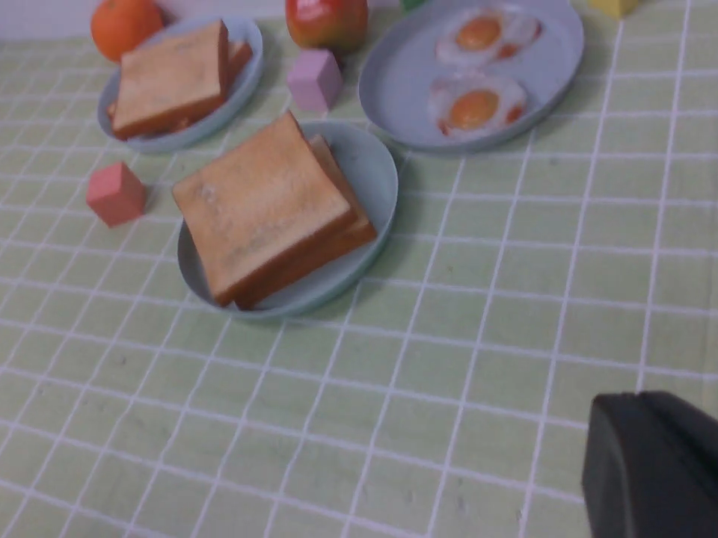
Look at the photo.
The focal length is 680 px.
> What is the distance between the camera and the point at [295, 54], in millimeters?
Roughly 688 mm
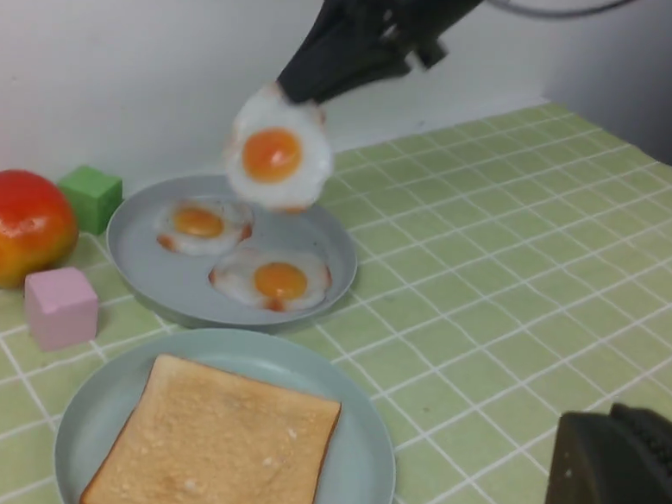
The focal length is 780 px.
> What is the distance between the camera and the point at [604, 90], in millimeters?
Roughly 1039 mm
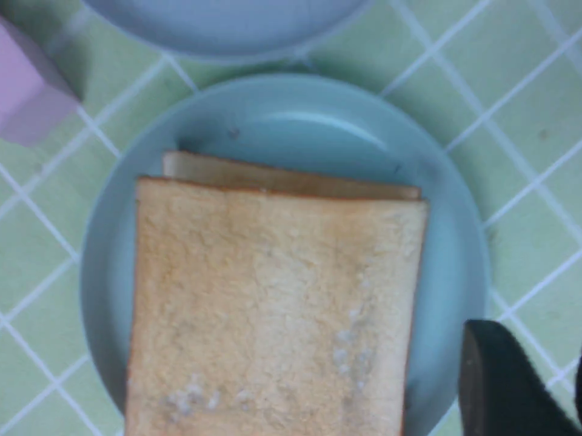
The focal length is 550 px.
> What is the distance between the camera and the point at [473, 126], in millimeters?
Roughly 255 mm
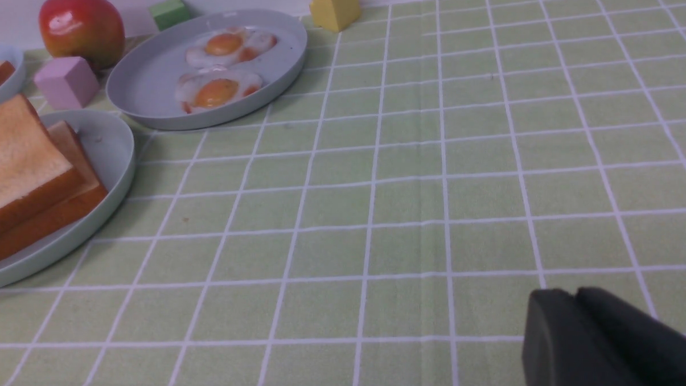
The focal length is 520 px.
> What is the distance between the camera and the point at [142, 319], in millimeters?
Roughly 302 mm
